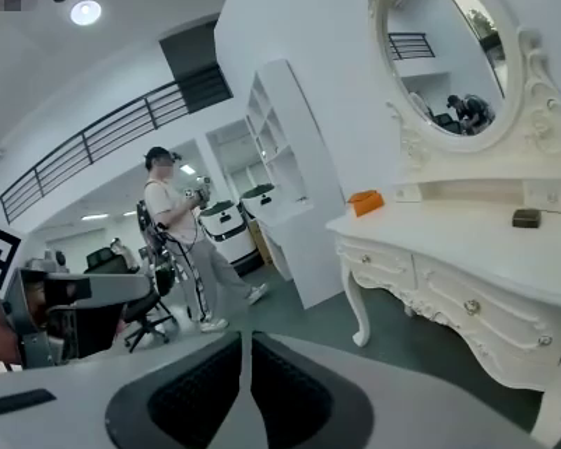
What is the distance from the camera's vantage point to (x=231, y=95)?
3352 millimetres

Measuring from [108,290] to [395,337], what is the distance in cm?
134.4

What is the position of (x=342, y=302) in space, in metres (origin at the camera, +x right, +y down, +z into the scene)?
(0.476, 0.588, 1.553)

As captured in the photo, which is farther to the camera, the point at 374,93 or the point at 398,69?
the point at 374,93

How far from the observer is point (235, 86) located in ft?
9.657

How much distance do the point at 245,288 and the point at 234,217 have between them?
1.074 meters

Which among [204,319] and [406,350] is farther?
[204,319]

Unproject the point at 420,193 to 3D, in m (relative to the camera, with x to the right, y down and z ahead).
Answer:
(0.526, -0.114, 0.738)

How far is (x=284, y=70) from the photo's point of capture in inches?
54.12

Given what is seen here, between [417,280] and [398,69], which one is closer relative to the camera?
[417,280]

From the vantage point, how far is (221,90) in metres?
3.290

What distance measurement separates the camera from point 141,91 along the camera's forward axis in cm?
293.8

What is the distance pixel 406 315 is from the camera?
3.866 ft

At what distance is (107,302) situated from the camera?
0.170 m

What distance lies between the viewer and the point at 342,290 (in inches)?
66.59

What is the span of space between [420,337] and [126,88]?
197.62 inches

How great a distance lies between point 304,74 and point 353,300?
1413 mm

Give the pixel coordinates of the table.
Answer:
(497, 260)
